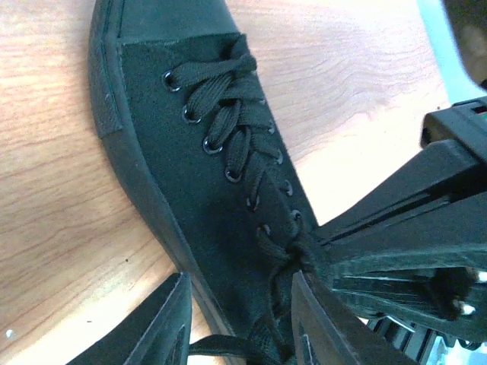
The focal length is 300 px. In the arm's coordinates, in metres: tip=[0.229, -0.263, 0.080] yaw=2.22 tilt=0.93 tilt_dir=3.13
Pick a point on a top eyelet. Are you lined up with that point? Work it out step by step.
Top eyelet: at (173, 87)
Where the gripper would land if lowered straight down: (153, 279)
Offset right in the picture ≈ -0.014 m (measured parallel to the ground, though from here the point appears right of the landing spot)
Offset up in the picture ≈ 0.084 m
Picture right, in the arm's axes = (cos(yaw), sin(yaw)) = (cos(2.22), sin(2.22)) = (-0.605, 0.797)
Picture up, in the arm's axes = (-sin(yaw), cos(yaw)) = (-0.797, -0.605)
Move = offset right · picture right + offset up · picture up = -0.014 · (-0.605, 0.797) + 0.084 · (-0.797, -0.605) = (-0.058, -0.062) m
Target = tip + move = (0.229, -0.263) + (-0.058, -0.062) = (0.171, -0.325) m
Distance to move = √((-0.058)² + (-0.062)²) = 0.085 m
Lined up (within 0.02 m)? 0.085 ≥ 0.02, so no
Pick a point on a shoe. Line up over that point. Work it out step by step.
Shoe: at (188, 132)
Where the gripper would land if lowered straight down: (153, 279)
Offset right in the picture ≈ -0.004 m
Offset up in the picture ≈ 0.066 m
Picture right, in the arm's axes = (cos(yaw), sin(yaw)) = (cos(2.22), sin(2.22)) = (-0.605, 0.797)
Picture up, in the arm's axes = (-sin(yaw), cos(yaw)) = (-0.797, -0.605)
Move = offset right · picture right + offset up · picture up = -0.004 · (-0.605, 0.797) + 0.066 · (-0.797, -0.605) = (-0.050, -0.043) m
Target = tip + move = (0.229, -0.263) + (-0.050, -0.043) = (0.179, -0.306) m
Distance to move = √((-0.050)² + (-0.043)²) = 0.066 m
Lined up already (within 0.02 m)? 0.066 ≥ 0.02, so no
